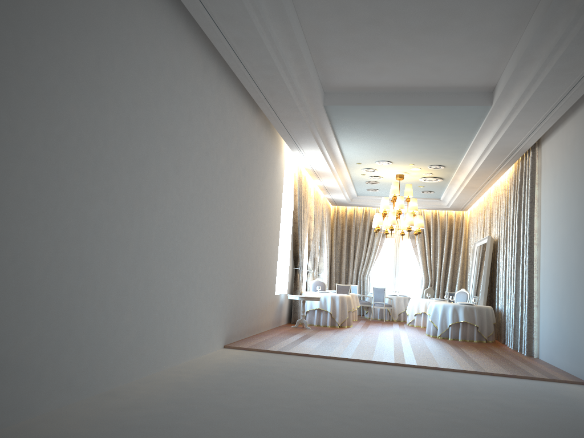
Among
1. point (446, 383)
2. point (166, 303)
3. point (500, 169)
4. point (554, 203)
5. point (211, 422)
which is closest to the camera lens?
point (211, 422)

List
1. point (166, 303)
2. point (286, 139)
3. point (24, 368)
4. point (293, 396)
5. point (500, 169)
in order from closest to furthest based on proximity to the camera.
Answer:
1. point (24, 368)
2. point (293, 396)
3. point (166, 303)
4. point (286, 139)
5. point (500, 169)

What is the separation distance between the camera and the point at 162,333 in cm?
593

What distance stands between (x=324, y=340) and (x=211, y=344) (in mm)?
2976

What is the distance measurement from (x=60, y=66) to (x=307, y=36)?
4.04 meters

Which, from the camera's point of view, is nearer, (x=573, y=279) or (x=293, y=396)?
(x=293, y=396)

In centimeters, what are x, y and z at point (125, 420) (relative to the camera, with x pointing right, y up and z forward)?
(-129, -156, 392)

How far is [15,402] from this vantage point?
364cm

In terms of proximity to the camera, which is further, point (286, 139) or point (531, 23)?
point (286, 139)

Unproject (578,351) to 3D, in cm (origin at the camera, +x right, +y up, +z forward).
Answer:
(427, -198, 756)

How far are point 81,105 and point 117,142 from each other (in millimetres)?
620

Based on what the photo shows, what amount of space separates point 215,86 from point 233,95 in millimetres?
804

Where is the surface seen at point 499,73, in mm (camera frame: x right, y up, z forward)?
(3246, 2275, 7897)

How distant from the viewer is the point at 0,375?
11.4 ft

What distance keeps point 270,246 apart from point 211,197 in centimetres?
376

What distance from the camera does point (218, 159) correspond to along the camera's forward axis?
7.52m

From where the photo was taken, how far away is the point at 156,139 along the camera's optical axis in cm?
556

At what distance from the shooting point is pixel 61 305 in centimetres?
409

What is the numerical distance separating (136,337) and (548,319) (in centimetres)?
724

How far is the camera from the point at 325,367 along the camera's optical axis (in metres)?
7.01

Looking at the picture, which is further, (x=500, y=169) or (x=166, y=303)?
(x=500, y=169)

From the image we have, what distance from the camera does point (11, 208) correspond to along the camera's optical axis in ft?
11.5

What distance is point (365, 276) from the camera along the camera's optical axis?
18730 mm
